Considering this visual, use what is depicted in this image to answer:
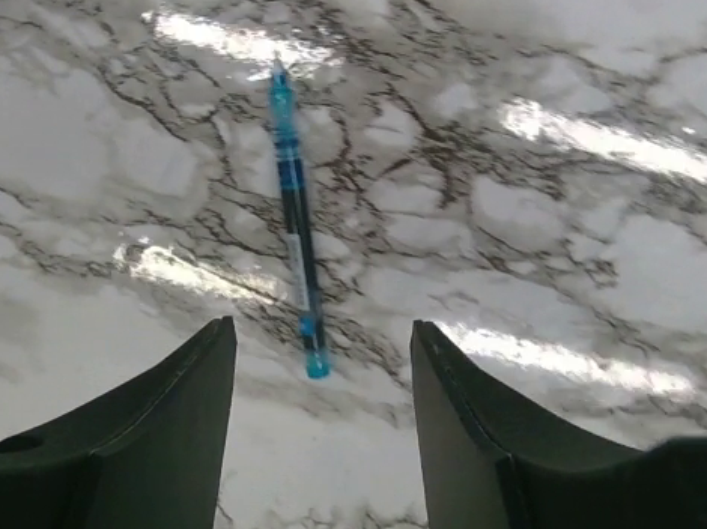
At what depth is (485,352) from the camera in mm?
237

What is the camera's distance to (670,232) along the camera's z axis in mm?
223

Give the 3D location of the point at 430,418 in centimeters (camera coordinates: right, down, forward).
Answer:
(1.4, 2.9, 11.0)

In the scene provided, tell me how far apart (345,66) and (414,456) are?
0.160 meters

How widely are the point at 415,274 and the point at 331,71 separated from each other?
81 mm

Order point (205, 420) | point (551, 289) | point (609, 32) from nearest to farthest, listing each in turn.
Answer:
point (205, 420) → point (609, 32) → point (551, 289)

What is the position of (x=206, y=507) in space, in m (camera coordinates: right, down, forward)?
(-0.029, 0.047, 0.114)

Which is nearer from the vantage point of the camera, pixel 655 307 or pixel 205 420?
pixel 205 420

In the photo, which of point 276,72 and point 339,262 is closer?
point 276,72

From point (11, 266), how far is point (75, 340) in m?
0.038

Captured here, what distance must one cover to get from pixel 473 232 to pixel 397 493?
120mm

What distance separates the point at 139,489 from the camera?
79 mm

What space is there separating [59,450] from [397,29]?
0.175 meters

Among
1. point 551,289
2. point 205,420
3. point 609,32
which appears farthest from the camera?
point 551,289

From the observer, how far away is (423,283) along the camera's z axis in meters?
0.229

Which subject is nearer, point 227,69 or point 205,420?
point 205,420

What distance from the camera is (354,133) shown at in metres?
0.213

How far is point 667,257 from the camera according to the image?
0.740ft

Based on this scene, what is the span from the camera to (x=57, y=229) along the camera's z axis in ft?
0.732

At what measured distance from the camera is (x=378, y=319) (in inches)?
9.18

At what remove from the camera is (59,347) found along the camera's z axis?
0.237 metres

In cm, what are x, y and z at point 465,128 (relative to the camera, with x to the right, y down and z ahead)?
(4.0, -4.9, 21.2)

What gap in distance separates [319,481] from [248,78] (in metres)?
0.168
